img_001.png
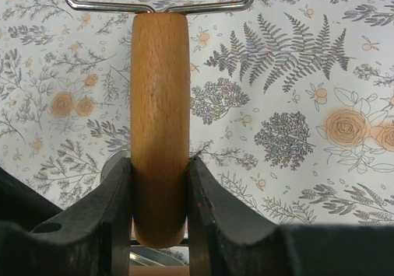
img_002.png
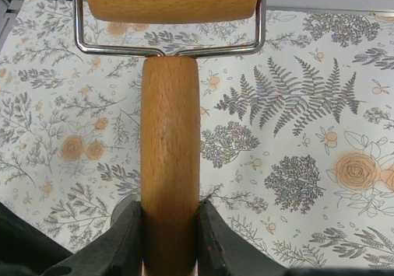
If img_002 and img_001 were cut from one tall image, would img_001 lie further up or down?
down
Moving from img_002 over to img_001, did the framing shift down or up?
down
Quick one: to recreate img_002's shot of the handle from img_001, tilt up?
yes
